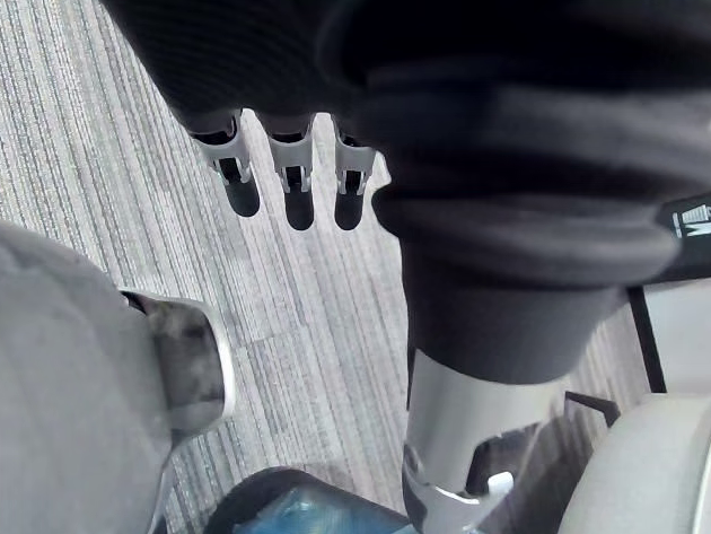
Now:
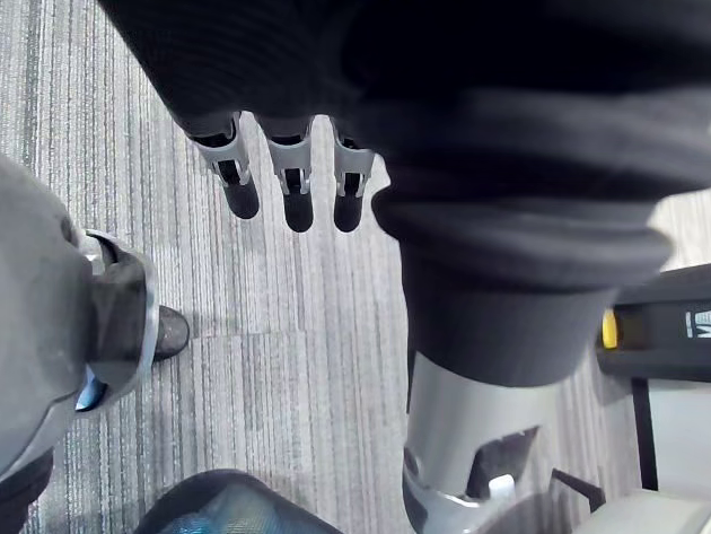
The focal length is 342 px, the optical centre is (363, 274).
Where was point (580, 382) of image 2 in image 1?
hidden
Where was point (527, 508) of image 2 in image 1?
[547, 433]
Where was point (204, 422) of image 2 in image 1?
[231, 438]
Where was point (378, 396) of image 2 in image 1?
[392, 369]
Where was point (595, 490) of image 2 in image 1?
[608, 405]
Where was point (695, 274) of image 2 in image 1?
hidden
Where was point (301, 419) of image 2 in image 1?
[323, 409]
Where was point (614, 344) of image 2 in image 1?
hidden
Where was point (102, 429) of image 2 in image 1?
hidden
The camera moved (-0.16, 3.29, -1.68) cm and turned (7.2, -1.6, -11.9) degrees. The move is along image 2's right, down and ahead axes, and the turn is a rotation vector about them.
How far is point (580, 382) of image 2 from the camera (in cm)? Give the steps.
Same point in image 1: hidden, so can't triangulate
Depth by eye ~ 86.5 cm
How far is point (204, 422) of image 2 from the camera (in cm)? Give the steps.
Same point in image 1: (231, 438)
Lens distortion: small
With the camera's turn undone = (231, 438) rotated by (-7.2, 1.6, 11.9) degrees = (196, 459)
Disparity in y = 459 - 422 = 37 px
Pixels from centre = 459 - 274 = 185 px
Depth = (focal length * move down - pixels from centre * move ahead) / disparity = (342 * 3.29 - 185 * (-1.68)) / 37 = (1125.18 - (-310.8)) / 37 = 1435.98 / 37 = 38.8 cm
